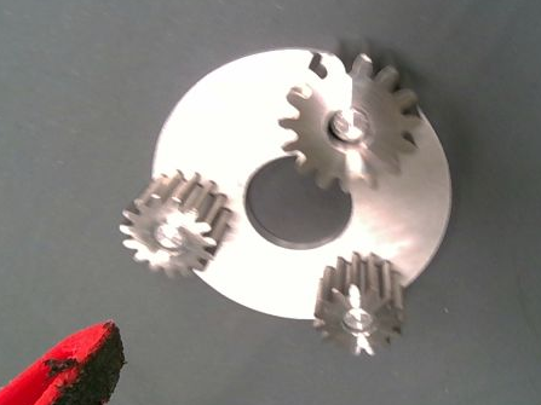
The z-distance from the camera to the larger gear near x=349, y=140 is 16.4 cm.
Measured from the camera, the farther of the spot at pixel x=3, y=371 and the spot at pixel x=332, y=207 is the spot at pixel x=3, y=371.
The additional distance from the camera to the spot at pixel x=412, y=353, beyond the spot at pixel x=58, y=380, is 17.4 cm.
The spot at pixel x=162, y=171 sits 21.1 cm from the camera.
In camera coordinates, the spot at pixel x=530, y=50 has a depth of 16.8 cm.
